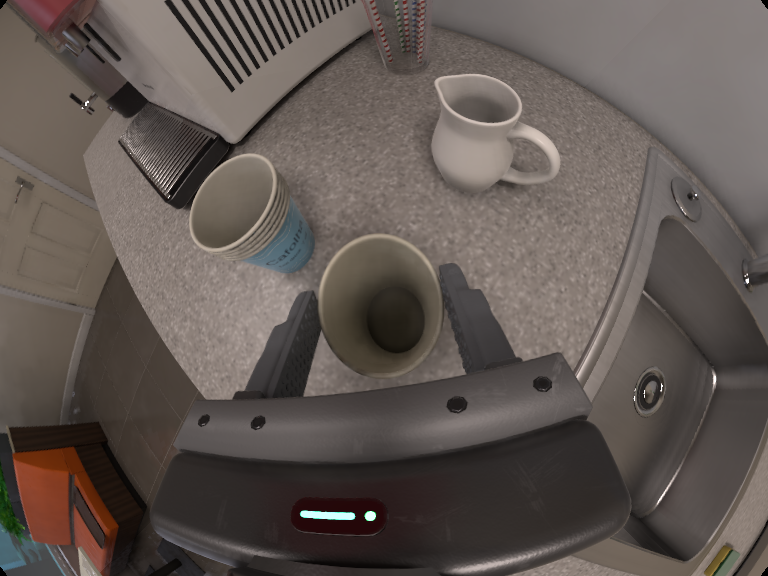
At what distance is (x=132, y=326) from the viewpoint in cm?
138.0

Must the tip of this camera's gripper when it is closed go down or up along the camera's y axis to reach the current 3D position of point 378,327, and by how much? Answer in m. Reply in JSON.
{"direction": "down", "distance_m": 0.030}

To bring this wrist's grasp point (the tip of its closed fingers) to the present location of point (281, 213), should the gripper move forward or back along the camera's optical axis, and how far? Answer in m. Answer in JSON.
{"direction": "forward", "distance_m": 0.026}

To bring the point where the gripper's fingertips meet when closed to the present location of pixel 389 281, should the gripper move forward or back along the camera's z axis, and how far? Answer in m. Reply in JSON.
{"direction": "forward", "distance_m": 0.073}

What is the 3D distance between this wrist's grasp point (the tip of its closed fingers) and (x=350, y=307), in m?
0.050

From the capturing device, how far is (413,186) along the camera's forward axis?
26.9cm

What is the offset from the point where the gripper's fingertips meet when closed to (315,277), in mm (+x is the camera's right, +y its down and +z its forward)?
(-61, -13, 109)

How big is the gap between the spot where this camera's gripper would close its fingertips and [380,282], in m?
0.070

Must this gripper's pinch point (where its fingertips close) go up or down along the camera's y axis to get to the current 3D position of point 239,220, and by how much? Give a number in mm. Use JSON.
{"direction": "up", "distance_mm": 63}

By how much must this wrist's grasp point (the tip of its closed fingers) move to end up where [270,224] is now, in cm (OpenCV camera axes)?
(-7.1, -4.4, 1.9)

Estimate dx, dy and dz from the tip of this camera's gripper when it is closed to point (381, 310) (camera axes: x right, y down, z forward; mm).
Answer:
(1, 16, 83)

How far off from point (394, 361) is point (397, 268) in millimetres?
63

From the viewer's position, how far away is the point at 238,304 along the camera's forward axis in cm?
27.0

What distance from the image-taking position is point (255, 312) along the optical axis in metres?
0.265

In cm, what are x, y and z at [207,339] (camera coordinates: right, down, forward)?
(-19.2, 5.6, 26.8)

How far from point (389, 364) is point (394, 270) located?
6.7 centimetres

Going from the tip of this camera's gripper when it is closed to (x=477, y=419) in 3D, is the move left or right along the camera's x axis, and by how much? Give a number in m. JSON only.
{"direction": "right", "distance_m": 0.023}

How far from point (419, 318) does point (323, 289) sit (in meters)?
0.102

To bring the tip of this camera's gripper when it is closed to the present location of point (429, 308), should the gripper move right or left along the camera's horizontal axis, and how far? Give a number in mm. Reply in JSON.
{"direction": "right", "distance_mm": 34}

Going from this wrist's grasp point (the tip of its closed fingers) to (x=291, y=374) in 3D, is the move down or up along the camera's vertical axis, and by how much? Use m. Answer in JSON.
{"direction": "down", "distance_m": 0.032}
